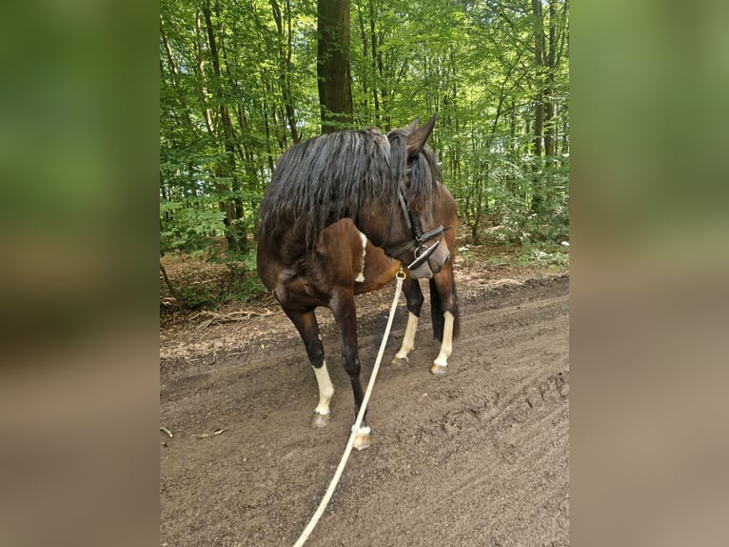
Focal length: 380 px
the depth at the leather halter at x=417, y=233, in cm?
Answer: 184.4
